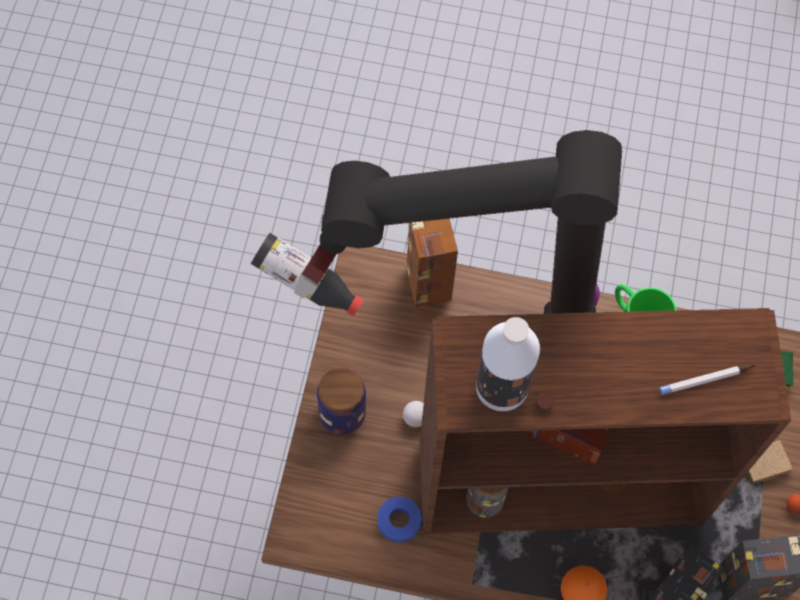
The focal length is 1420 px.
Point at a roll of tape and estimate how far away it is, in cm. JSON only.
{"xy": [401, 507], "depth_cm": 225.8}
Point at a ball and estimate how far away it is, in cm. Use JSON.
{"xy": [413, 413], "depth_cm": 229.8}
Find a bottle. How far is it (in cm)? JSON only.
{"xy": [292, 268], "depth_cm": 212.6}
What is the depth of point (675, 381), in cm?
181.6
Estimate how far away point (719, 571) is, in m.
2.17
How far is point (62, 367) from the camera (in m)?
3.25
